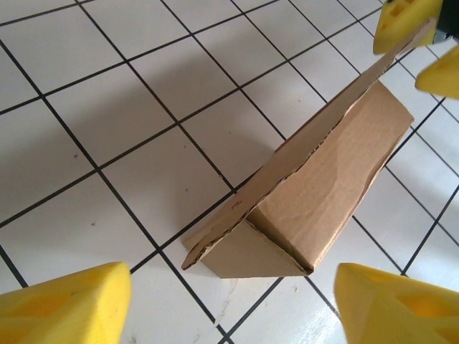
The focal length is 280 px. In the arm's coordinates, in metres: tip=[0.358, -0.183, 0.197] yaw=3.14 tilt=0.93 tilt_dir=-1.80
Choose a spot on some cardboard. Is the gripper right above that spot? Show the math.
Cardboard: pixel (276, 228)
Going straight down, the gripper lands at: (173, 294)
Error right in the image ≈ 0.032 m
Error up in the image ≈ 0.026 m
Image right, in the arm's axes = (cos(yaw), sin(yaw)) = (cos(3.14), sin(3.14)) = (-1.000, 0.002)
Image up, in the arm's axes = (-sin(yaw), cos(yaw)) = (-0.002, -1.000)
Move = error right * image right + error up * image up = 0.032 * (-1.000, 0.002) + 0.026 * (-0.002, -1.000) = (-0.032, -0.026) m
New position = tip + move = (0.358, -0.183) + (-0.032, -0.026) = (0.326, -0.209) m
Length of the move = sqrt((-0.032)^2 + (-0.026)^2) = 0.041 m
Lined up (within 0.02 m)? 0.041 >= 0.02, so no
